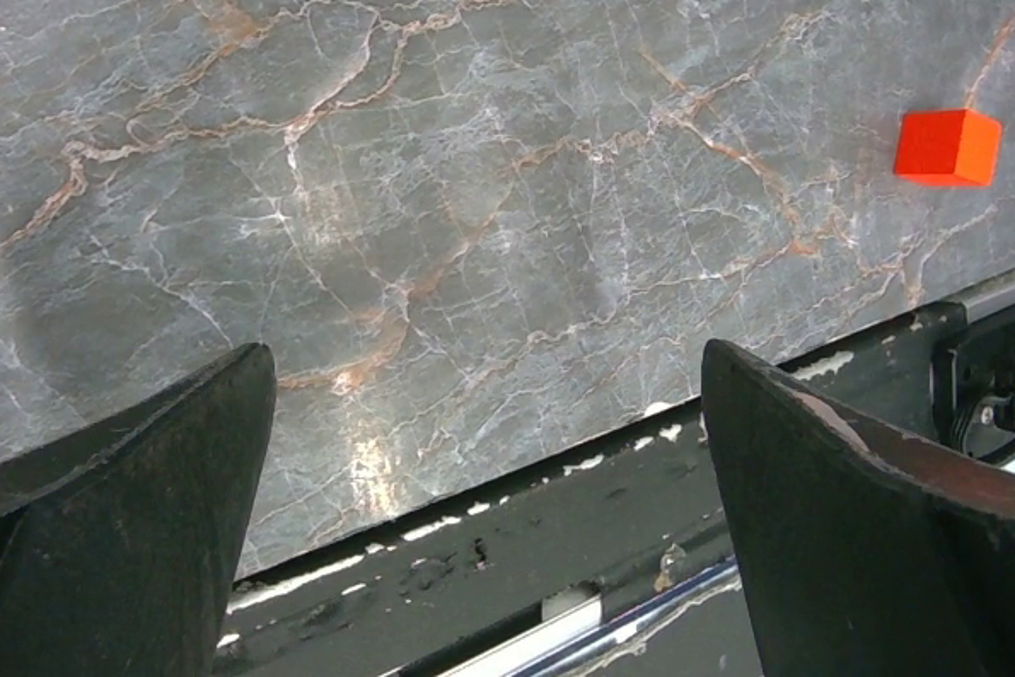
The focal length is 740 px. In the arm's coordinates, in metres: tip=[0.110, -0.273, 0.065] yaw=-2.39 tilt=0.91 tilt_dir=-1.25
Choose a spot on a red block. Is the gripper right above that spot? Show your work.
Red block: at (947, 156)
Going straight down, the gripper lands at: (384, 324)
Offset right in the image ≈ 0.217 m
Offset up in the image ≈ 0.050 m
Image right, in the arm's axes = (cos(yaw), sin(yaw)) = (cos(-2.39), sin(-2.39)) = (-0.731, -0.683)
Image up, in the arm's axes = (-sin(yaw), cos(yaw)) = (0.683, -0.731)
Move = offset right · image right + offset up · image up = 0.217 · (-0.731, -0.683) + 0.050 · (0.683, -0.731) = (-0.124, -0.185) m
Goal = tip + move = (0.110, -0.273) + (-0.124, -0.185) = (-0.014, -0.458) m
Distance to move = √((-0.124)² + (-0.185)²) = 0.223 m
Lined up (within 0.02 m)? 0.223 ≥ 0.02, so no
